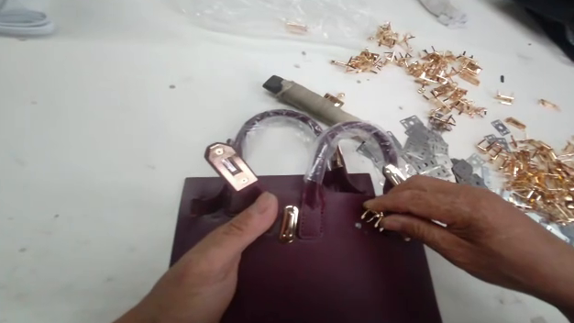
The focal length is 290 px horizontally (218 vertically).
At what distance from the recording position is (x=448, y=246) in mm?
205

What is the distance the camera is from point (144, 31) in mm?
338

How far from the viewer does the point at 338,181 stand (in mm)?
297

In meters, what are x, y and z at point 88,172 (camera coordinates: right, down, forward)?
(-0.169, 0.010, 0.289)

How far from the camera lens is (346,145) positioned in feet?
1.059

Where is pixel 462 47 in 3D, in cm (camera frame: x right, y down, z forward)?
(29.4, -25.4, 41.5)

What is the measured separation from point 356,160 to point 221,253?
0.187 meters

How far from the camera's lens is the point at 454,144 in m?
0.347

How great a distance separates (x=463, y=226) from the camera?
0.191 meters

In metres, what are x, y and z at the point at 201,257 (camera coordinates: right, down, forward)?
(-0.046, 0.071, 0.188)

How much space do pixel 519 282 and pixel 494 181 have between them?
0.205 m

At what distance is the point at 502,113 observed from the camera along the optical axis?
0.380 m

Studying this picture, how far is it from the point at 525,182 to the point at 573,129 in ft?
0.672

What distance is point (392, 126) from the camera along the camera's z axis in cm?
34.3

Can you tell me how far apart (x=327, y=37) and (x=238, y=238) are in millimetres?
337

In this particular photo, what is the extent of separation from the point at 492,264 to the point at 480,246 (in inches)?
0.63

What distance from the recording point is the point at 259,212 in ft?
0.633

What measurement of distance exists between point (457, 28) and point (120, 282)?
61.5cm

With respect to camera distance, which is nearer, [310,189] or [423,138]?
[310,189]
